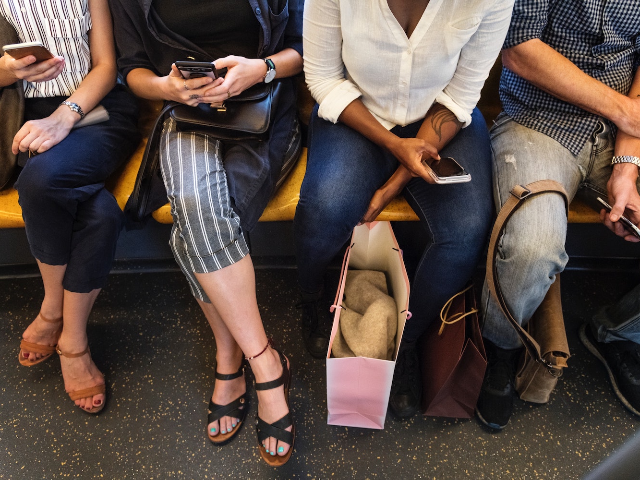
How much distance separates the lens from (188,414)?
1.40 metres

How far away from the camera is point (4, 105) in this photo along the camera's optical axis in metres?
1.37

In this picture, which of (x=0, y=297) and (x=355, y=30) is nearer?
(x=355, y=30)

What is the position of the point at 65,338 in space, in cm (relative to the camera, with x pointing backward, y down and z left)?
(-141, 33, 84)

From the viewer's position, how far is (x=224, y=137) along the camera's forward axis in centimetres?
127

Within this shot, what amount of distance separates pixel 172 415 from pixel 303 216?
2.65ft

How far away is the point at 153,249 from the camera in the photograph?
1.65 meters

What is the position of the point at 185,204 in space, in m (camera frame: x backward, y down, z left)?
(-1.14, -0.10, 0.36)

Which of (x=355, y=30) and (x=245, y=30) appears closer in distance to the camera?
(x=355, y=30)

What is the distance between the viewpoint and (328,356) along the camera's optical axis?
43.3 inches

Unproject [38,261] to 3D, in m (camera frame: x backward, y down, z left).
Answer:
(-1.33, 0.07, 0.88)

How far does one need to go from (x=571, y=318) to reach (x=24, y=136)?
6.63 ft

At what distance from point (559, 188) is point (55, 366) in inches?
70.6

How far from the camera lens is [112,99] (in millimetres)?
1509

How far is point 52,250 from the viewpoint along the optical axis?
1276 mm

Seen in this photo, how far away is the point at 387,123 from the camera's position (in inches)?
51.7

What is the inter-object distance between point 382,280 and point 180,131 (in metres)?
0.80

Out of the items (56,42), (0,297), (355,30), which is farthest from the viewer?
(0,297)

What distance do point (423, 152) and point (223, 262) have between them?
637mm

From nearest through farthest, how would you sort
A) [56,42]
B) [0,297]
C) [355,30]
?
[355,30] < [56,42] < [0,297]

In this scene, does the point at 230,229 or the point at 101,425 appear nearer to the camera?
the point at 230,229

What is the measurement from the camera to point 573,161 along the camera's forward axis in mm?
1261

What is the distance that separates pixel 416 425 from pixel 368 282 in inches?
19.3
